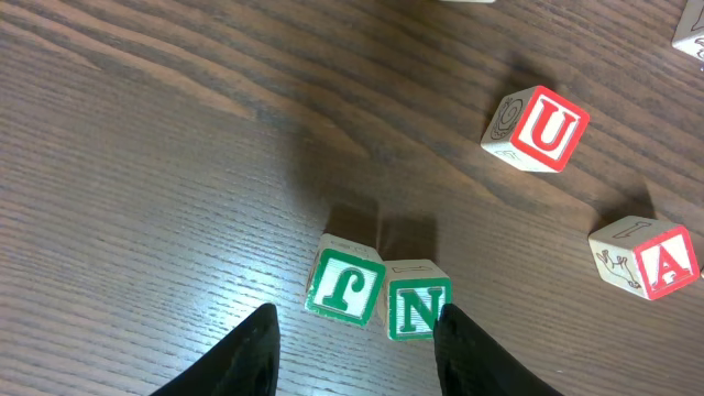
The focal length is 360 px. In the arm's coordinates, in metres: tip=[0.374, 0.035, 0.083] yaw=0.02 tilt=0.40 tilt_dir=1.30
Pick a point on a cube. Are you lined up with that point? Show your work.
Cube: at (348, 271)
Going straight down, the gripper lands at: (334, 265)
Offset right in the picture ≈ 0.006 m
Offset up in the picture ≈ -0.002 m
Picture right, in the arm's axes = (cos(yaw), sin(yaw)) = (cos(0.02), sin(0.02)) = (1.000, 0.020)
Picture up, in the arm's axes = (-sin(yaw), cos(yaw)) = (-0.020, 1.000)
Move = offset right × picture right + offset up × picture up = 0.006 × (1.000, 0.020) + (-0.002) × (-0.020, 1.000) = (0.006, -0.002) m
Goal = tip + move = (0.374, 0.035) + (0.006, -0.002) = (0.380, 0.033) m
Length of the move = √(0.006² + (-0.002)²) = 0.006 m
Lined up (within 0.02 m)? 0.006 < 0.02, so yes
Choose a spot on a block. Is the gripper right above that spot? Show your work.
Block: at (539, 124)
Going straight down, the gripper lands at: (334, 265)
Offset right in the picture ≈ 0.092 m
Offset up in the picture ≈ 0.063 m
Picture right, in the arm's axes = (cos(yaw), sin(yaw)) = (cos(0.02), sin(0.02)) = (1.000, 0.020)
Picture up, in the arm's axes = (-sin(yaw), cos(yaw)) = (-0.020, 1.000)
Move = offset right × picture right + offset up × picture up = 0.092 × (1.000, 0.020) + 0.063 × (-0.020, 1.000) = (0.091, 0.065) m
Goal = tip + move = (0.374, 0.035) + (0.091, 0.065) = (0.465, 0.100) m
Length of the move = √(0.091² + 0.065²) = 0.112 m
Lined up (within 0.02 m)? 0.112 ≥ 0.02, so no
